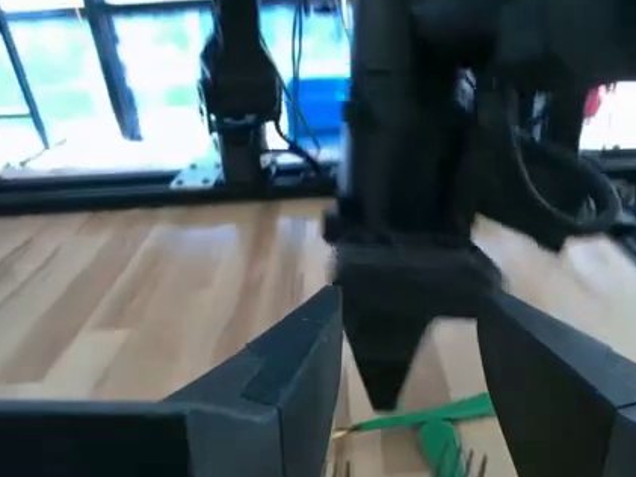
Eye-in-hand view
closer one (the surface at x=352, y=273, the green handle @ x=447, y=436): the surface at x=352, y=273
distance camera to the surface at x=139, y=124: 3.007 meters
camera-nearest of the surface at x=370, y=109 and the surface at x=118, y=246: the surface at x=370, y=109
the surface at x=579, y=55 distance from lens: 0.127 meters
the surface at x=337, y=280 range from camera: 0.147 meters
